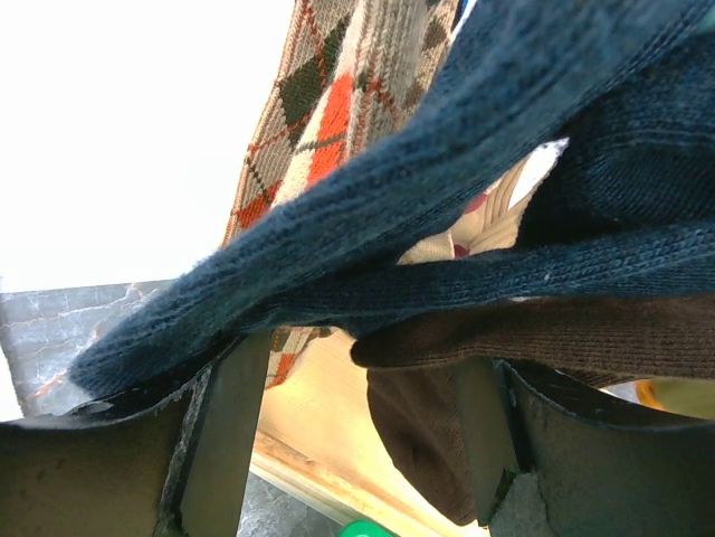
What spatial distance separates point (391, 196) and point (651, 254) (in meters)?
0.050

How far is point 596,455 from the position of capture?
0.184ft

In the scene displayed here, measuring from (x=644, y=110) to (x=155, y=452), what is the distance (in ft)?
0.323

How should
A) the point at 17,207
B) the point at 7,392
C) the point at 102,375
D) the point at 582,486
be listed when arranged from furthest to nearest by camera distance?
the point at 17,207 > the point at 7,392 > the point at 102,375 > the point at 582,486

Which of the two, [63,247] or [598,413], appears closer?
[598,413]

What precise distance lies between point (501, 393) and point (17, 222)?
1.534ft

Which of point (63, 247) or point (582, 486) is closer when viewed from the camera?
point (582, 486)

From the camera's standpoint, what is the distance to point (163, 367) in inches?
3.73

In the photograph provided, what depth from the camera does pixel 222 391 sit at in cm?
10.1

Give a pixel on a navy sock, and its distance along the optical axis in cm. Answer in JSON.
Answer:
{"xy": [447, 168], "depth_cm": 7.1}

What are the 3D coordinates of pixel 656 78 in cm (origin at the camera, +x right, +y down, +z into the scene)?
(4.8, -3.1, 7.1)

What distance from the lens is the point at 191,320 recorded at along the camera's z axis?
0.089m

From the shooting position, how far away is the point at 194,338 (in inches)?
3.81

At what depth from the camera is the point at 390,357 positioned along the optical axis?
12.0cm

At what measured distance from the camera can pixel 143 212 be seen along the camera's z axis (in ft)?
1.450

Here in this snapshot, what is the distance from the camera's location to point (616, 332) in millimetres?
88

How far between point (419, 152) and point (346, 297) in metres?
0.042

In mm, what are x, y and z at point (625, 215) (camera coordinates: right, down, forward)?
(50, -11, 83)
